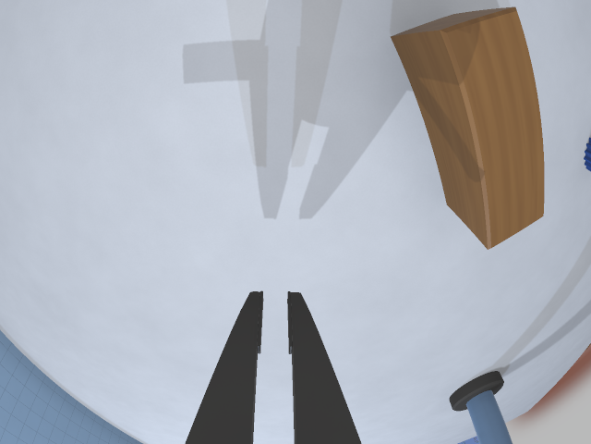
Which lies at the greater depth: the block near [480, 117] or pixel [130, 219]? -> Pixel [130, 219]
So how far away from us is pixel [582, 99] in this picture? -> 12.5 cm
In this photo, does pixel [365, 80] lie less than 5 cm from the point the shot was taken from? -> No
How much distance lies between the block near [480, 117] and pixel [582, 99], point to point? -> 15.8 cm
